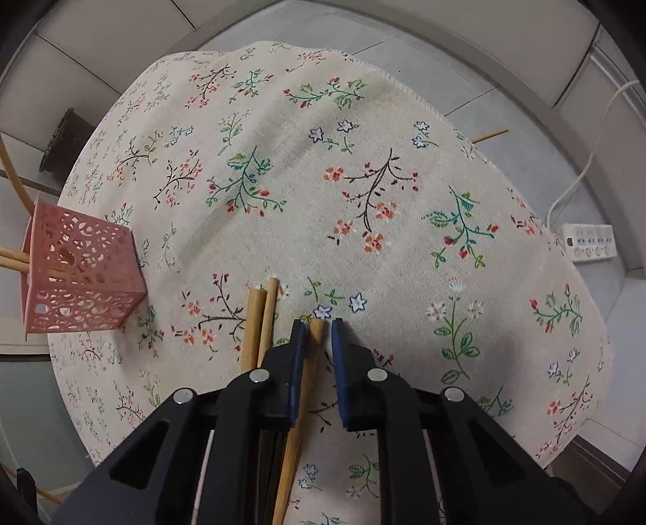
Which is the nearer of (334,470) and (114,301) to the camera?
(334,470)

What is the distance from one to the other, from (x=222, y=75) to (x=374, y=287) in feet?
0.771

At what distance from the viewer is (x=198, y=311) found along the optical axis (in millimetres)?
143

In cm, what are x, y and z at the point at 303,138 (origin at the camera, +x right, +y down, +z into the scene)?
(-0.9, -7.8, 13.7)

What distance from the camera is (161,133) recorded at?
0.584 ft

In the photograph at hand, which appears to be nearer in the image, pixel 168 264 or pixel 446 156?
pixel 446 156

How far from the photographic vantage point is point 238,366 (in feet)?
0.434

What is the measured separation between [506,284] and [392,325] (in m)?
0.065

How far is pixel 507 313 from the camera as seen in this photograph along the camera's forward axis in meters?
0.100

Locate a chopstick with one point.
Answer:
(306,387)

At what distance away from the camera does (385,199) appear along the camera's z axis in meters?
0.124

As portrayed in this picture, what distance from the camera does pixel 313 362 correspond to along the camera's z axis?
0.121m

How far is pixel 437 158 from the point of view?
11.9 centimetres

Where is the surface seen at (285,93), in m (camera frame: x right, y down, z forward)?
(-0.023, -0.122, 0.143)

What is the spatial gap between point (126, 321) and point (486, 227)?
269 mm

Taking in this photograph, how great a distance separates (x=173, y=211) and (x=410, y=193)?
16.1cm

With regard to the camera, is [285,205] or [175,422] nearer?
[175,422]

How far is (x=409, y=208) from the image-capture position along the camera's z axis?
12.0 cm
